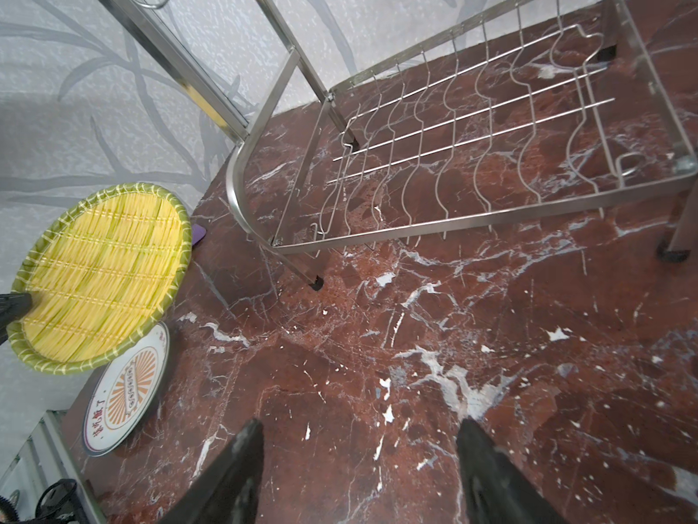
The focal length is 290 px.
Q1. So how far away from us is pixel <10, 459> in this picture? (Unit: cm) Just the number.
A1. 55.0

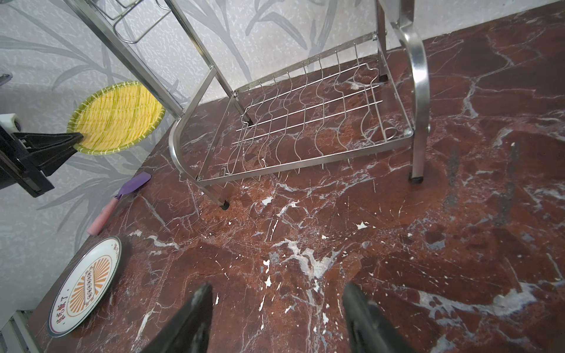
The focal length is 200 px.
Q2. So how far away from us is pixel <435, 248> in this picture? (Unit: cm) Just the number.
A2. 21.3

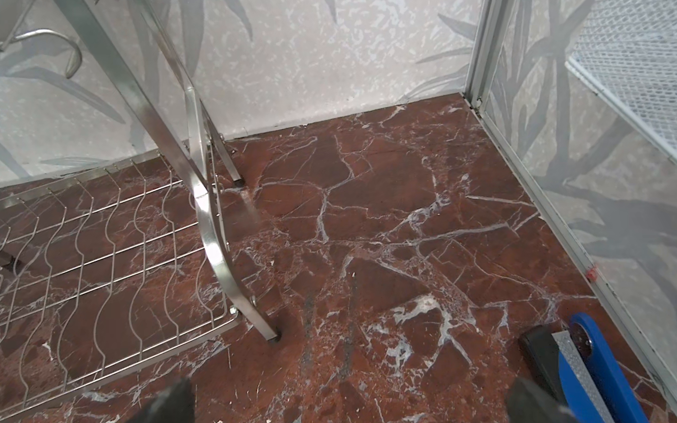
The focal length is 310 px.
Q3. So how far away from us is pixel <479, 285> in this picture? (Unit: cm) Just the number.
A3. 34.5

